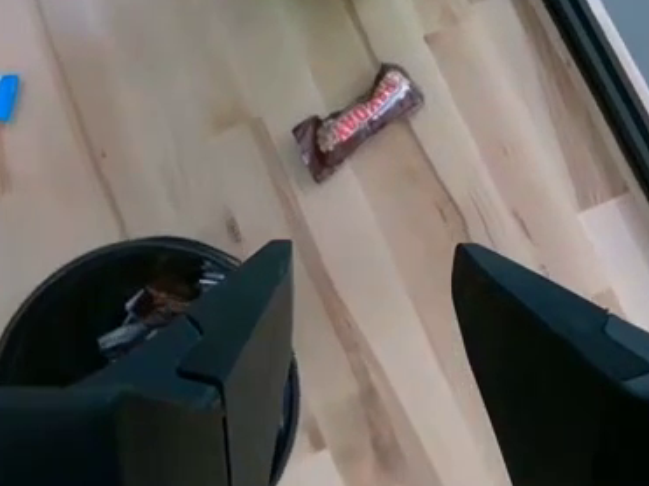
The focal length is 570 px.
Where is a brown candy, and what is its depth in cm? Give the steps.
Position in the image: (357, 121)
Opposite edges: (303, 158), (412, 82)
Size in pixels = √((412 − 303)² + (158 − 82)²) = 133 px
Actual size ≈ 9.1 cm
Distance from the camera = focal length × actual size / size in pixels = 570 × 9.1 / 133 = 39.0 cm
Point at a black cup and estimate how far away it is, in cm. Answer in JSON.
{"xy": [114, 322], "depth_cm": 34.8}
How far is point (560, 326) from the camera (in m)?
0.07
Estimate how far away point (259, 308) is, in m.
0.08
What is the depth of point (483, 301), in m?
0.09
